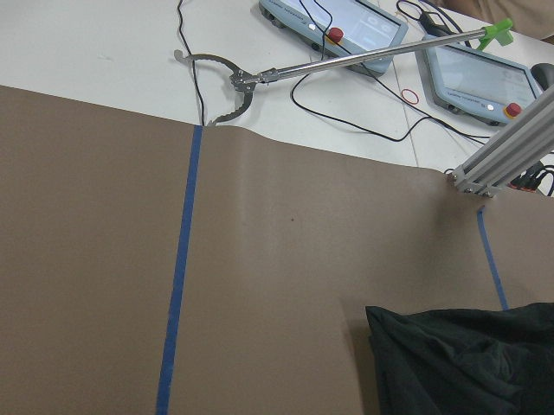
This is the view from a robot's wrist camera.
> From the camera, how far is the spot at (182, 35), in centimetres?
73
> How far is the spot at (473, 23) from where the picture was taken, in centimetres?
110
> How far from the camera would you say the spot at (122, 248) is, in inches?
16
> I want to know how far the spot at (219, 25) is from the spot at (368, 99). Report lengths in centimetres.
33
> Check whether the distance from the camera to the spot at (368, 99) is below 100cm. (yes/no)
yes
